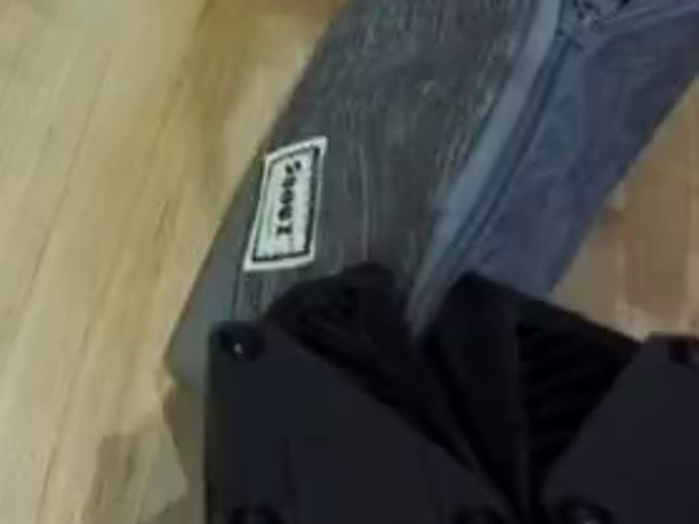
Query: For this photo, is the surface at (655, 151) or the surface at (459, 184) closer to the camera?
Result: The surface at (459, 184).
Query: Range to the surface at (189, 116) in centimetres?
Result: 29.3 centimeters.
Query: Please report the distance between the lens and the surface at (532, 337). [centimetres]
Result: 15.2 centimeters.
